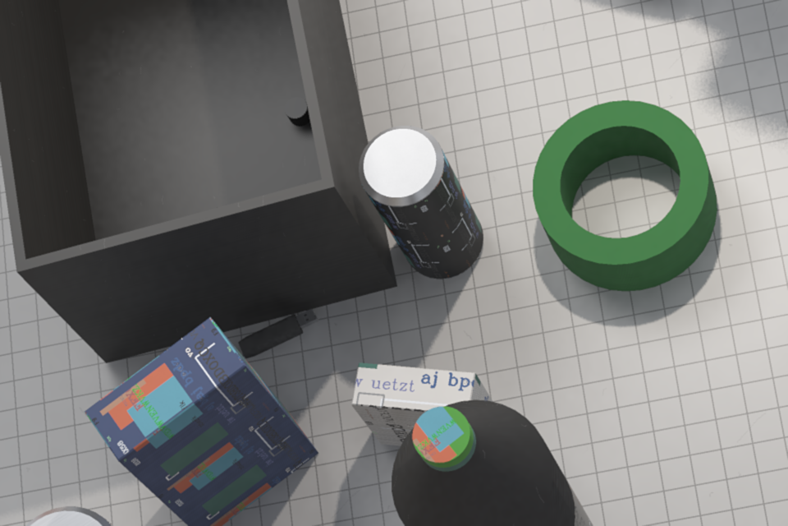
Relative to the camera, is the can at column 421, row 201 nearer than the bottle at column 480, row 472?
No
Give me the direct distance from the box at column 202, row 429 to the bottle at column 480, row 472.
Approximately 0.25 metres
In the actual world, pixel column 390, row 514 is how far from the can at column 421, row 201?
Approximately 0.21 metres
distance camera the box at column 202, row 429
Approximately 1.61 metres
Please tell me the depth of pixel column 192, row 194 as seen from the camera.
Approximately 1.82 metres
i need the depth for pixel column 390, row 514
Approximately 1.71 metres
